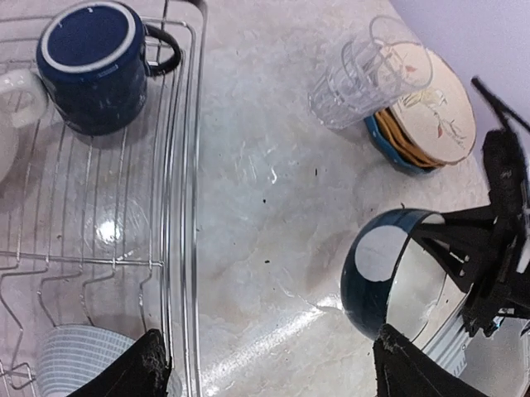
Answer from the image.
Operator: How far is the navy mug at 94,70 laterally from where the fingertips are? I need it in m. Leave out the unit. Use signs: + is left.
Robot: 0.110
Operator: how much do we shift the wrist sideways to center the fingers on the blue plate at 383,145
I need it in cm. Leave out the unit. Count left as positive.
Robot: -15.7
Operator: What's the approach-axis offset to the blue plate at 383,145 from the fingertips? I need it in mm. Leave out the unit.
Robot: 296
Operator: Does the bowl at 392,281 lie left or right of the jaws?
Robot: right
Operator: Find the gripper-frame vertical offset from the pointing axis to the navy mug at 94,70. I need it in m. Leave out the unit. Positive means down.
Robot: -0.094
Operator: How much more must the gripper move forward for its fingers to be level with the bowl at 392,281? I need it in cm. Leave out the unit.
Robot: 6.2
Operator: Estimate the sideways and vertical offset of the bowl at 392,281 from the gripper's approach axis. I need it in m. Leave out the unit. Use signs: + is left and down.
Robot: (-0.077, 0.031)
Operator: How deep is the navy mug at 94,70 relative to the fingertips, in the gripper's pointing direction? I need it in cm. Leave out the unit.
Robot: 11.1
